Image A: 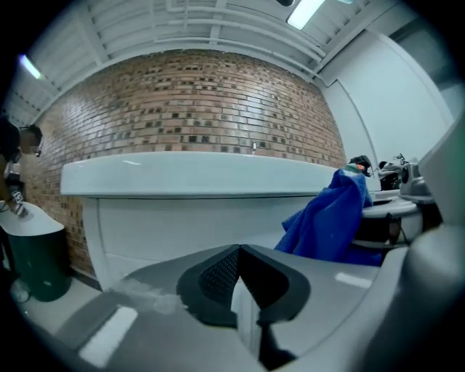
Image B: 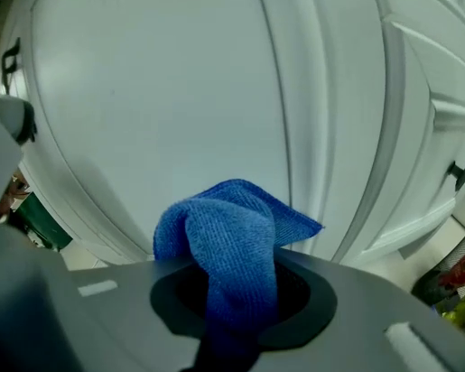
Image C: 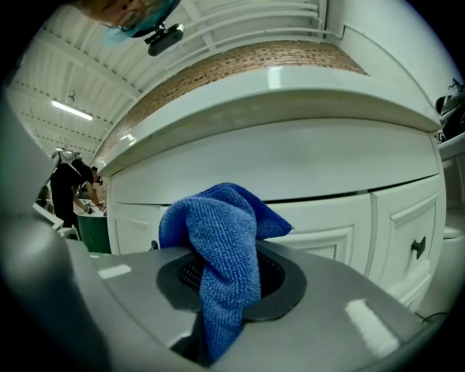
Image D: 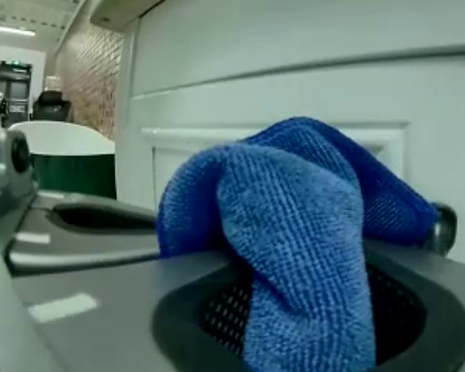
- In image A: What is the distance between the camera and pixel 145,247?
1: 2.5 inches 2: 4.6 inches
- 2
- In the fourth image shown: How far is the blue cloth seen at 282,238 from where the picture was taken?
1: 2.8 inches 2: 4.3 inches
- 1
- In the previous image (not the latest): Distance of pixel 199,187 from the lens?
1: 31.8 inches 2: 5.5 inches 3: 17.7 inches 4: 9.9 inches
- 2
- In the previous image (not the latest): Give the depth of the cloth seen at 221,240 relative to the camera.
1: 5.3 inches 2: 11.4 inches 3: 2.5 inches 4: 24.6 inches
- 3
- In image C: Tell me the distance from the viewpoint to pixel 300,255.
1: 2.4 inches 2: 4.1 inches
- 1
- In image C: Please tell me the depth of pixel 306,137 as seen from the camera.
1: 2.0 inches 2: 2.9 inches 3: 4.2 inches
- 3
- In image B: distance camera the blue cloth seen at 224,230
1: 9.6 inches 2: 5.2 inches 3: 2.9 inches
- 3
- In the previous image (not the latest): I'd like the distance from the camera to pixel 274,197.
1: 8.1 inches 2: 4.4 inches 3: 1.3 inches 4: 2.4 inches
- 2
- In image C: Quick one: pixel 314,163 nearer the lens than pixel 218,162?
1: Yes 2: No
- 1
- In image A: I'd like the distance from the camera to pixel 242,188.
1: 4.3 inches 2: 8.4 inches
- 1
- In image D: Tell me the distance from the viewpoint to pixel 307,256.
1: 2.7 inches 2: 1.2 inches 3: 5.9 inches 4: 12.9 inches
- 1
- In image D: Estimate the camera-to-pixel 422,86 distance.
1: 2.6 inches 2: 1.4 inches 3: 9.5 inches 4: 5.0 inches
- 1
